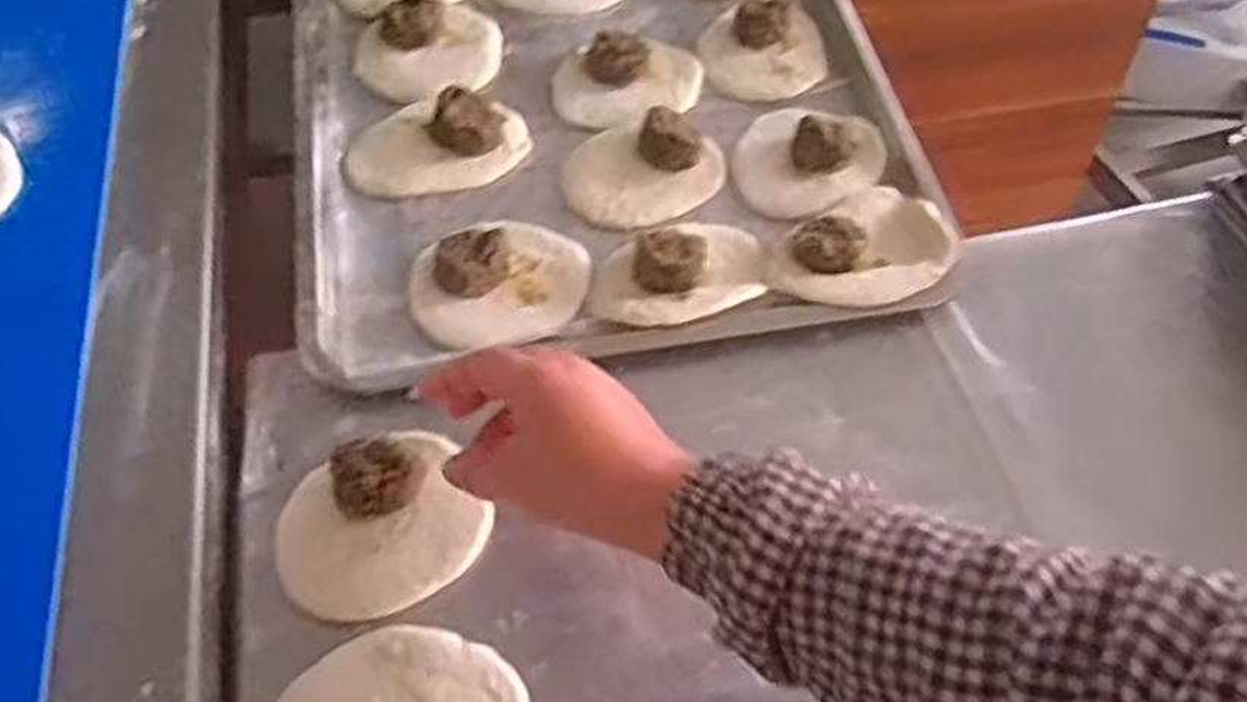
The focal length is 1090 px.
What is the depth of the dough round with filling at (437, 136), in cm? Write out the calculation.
Endpoints: (353, 190), (518, 113)
Actual size: about 11.6 cm
Size in pixels = sqrt((518 - 353)^2 + (190 - 113)^2) = 182 px
Depth = focal length * actual size / size in pixels = 1090 * 11.6 / 182 = 69.5 cm
